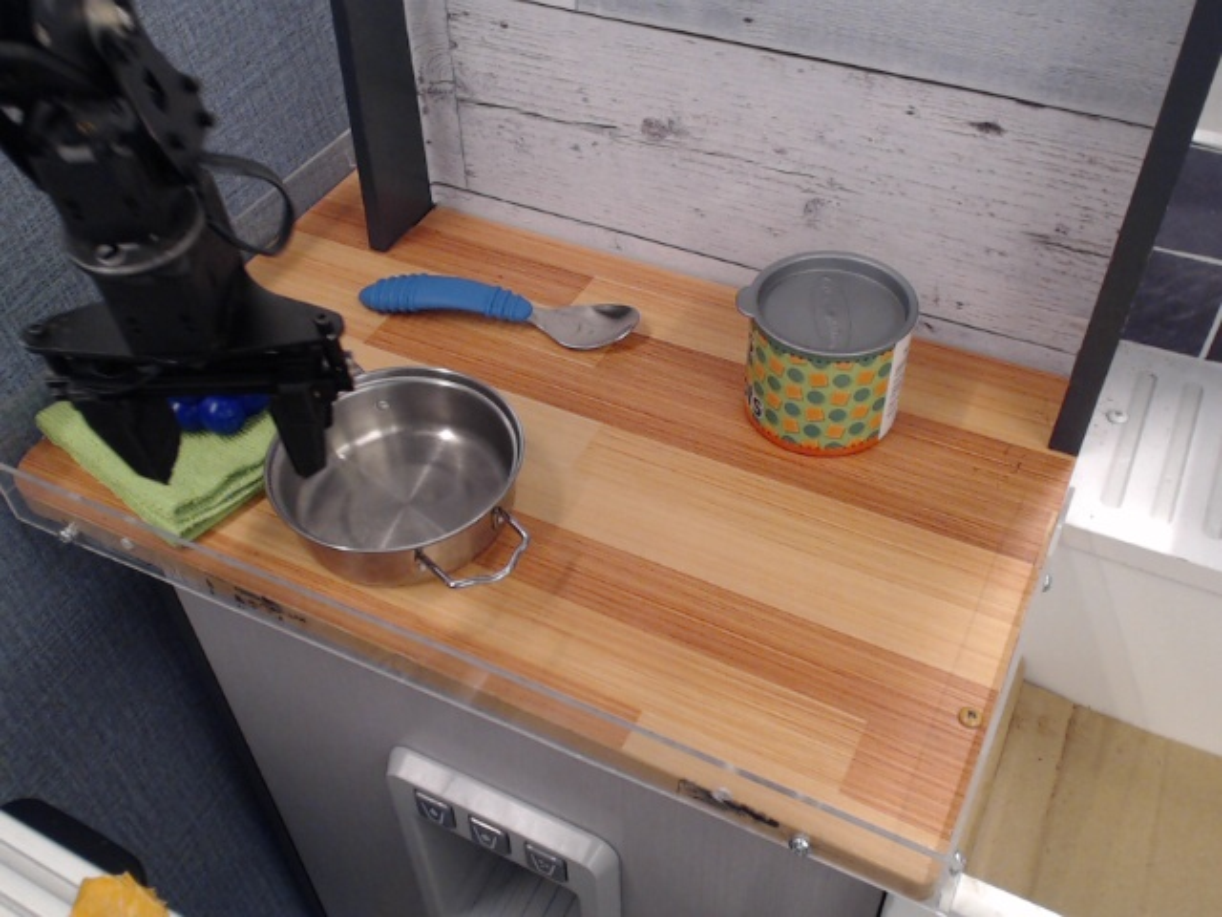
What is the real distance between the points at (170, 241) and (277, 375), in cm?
6.4
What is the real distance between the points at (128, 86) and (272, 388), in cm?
11.4
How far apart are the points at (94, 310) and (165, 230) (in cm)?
6.8
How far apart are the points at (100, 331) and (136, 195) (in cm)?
7.3
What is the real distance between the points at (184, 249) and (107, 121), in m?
0.040
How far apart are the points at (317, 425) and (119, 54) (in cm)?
14.0
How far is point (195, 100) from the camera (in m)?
0.339
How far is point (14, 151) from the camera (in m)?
0.315
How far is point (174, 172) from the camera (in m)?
0.325
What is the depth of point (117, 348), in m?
0.371
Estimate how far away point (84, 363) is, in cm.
38.3
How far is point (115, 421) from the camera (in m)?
0.390
